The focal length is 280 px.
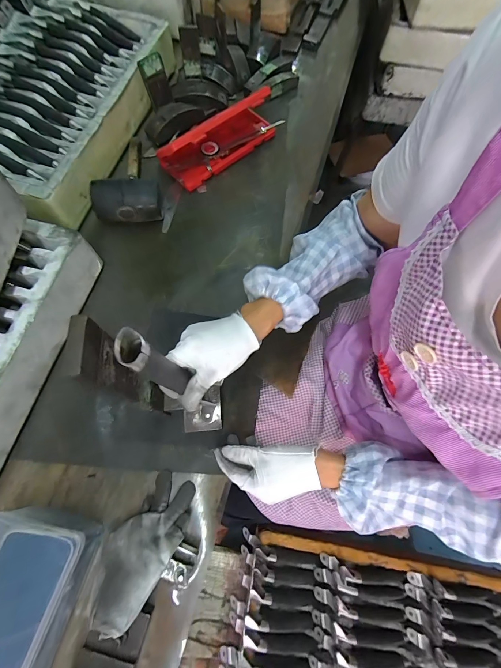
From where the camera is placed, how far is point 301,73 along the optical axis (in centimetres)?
75.0

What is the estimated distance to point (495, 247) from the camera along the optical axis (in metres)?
0.20

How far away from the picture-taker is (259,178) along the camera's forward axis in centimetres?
60.3

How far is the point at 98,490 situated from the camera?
395mm

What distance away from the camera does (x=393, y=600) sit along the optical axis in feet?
1.87

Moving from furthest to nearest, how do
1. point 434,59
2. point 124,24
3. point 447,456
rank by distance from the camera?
point 434,59, point 124,24, point 447,456

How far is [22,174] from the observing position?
1.646ft

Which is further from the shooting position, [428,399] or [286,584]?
[286,584]

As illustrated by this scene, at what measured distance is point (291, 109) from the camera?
691mm

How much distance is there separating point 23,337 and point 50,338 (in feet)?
0.14

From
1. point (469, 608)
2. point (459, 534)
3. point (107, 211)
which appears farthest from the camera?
point (469, 608)

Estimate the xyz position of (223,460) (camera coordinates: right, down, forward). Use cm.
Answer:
(-3.5, 16.1, 36.2)

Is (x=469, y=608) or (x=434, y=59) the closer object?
(x=469, y=608)

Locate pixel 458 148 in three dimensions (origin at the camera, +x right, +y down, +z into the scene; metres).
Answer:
(0.155, -0.139, 0.211)

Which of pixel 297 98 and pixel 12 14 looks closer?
pixel 12 14

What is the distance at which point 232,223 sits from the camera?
0.56 m

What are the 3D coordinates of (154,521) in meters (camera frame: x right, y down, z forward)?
(-0.120, 0.234, 0.353)

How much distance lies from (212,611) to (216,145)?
104.6 centimetres

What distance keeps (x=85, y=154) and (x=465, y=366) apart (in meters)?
0.63

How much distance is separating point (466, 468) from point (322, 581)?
0.49 m

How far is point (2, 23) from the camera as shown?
532mm

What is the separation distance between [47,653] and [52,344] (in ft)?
1.23

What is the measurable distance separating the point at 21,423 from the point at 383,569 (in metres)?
0.71
